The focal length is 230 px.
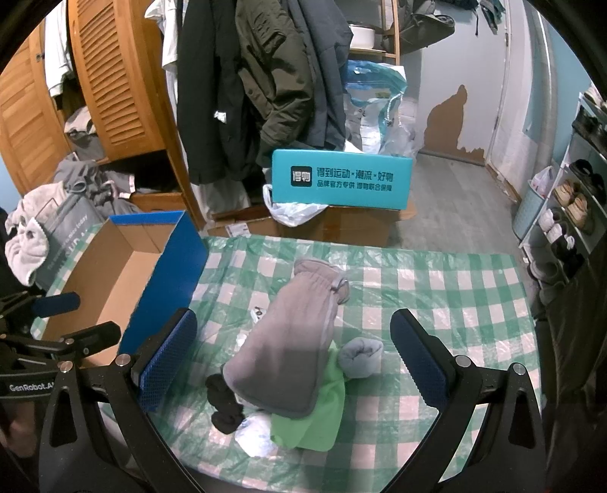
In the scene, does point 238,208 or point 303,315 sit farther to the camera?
point 238,208

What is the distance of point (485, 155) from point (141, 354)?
6.791 ft

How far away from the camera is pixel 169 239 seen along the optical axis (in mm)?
304

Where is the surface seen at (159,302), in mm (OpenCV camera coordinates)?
(-186, 79, 279)

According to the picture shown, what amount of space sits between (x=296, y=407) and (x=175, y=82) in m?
0.824

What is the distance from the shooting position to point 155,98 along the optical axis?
579 millimetres

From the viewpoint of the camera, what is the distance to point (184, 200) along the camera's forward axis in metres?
0.882

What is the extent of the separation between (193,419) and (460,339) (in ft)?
1.340

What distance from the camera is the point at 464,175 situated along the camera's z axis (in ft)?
4.024

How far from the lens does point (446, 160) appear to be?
1356 mm

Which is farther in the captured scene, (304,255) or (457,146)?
(457,146)

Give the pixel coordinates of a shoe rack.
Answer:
(569,212)

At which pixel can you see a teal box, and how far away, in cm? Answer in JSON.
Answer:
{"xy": [342, 177], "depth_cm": 53.8}

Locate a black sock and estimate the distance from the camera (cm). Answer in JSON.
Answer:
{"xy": [224, 402], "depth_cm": 23.2}

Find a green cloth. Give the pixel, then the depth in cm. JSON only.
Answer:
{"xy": [315, 416], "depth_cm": 21.8}

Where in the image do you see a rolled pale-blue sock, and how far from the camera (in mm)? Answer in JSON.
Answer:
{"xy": [359, 356], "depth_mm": 259}

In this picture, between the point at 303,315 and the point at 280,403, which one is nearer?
the point at 280,403

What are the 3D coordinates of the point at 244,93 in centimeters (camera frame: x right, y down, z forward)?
(-13.2, -40.3, 52.0)

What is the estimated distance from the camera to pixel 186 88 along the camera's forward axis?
19.26 inches

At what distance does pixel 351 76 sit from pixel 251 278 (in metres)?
0.521

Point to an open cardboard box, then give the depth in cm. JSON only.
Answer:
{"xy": [113, 277], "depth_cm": 39.8}

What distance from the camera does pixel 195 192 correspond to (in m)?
0.787

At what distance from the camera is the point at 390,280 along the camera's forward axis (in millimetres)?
362
